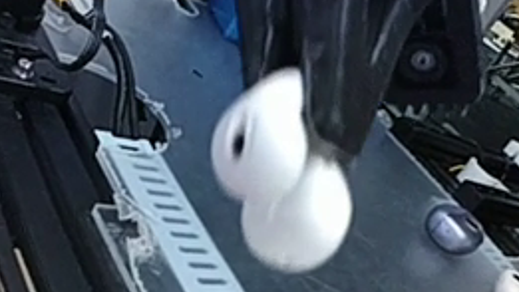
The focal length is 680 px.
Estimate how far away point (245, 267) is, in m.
0.36
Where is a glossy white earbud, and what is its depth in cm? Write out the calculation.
Position in the image: (259, 138)
Edges: (259, 82), (259, 199)
Apparent size = 199 - 82 = 117 px
True size: about 1.6 cm
Depth = focal length * true size / apparent size = 680 * 1.6 / 117 = 9.3 cm
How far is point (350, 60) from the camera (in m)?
0.10
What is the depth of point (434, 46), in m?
0.19
